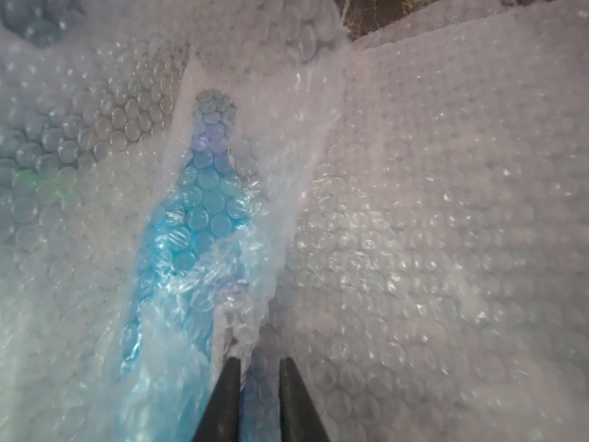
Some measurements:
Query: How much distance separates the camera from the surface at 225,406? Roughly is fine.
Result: Its depth is about 0.07 m.
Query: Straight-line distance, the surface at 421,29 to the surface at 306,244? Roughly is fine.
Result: I get 0.16 m.
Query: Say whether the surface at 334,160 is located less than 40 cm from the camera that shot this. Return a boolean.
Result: True
